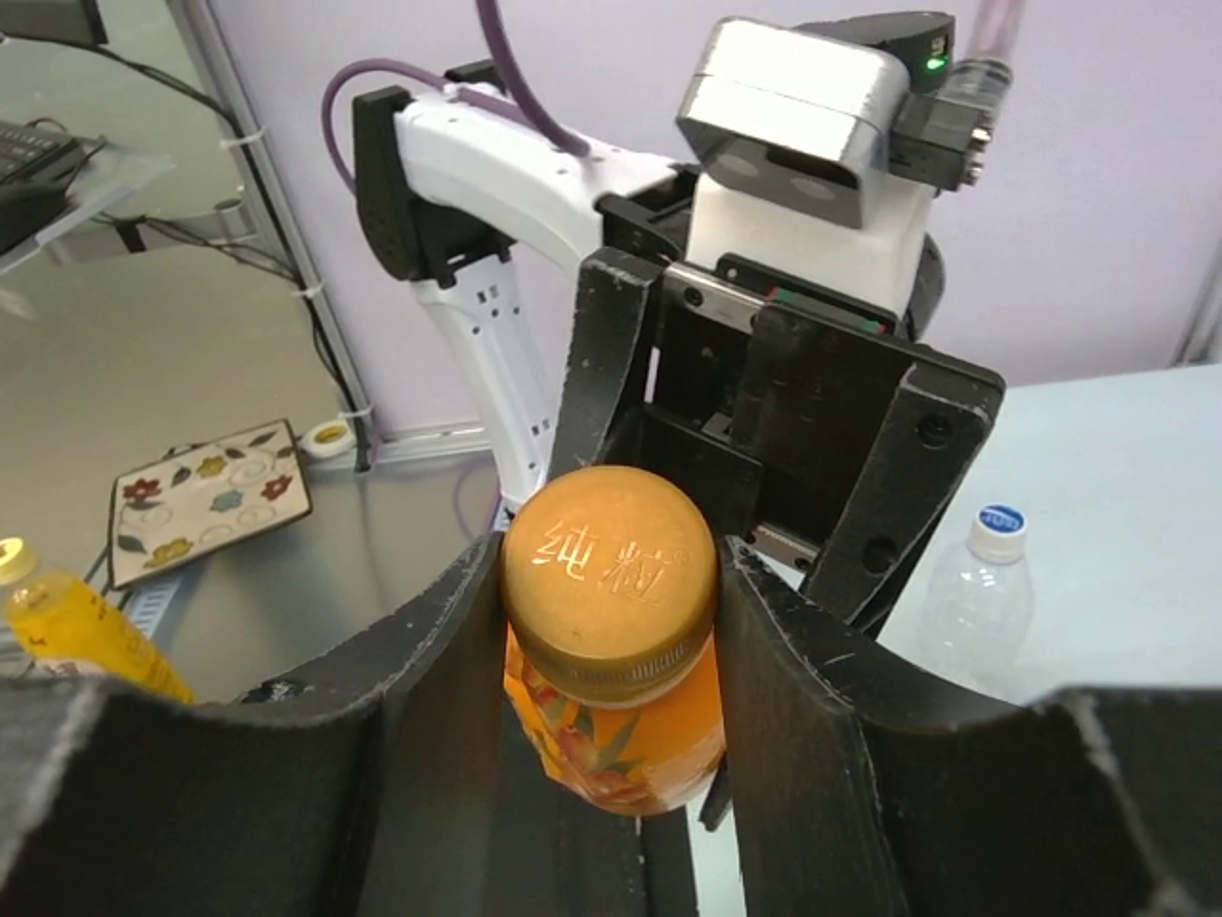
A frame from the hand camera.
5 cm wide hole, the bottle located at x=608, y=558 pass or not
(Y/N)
Y
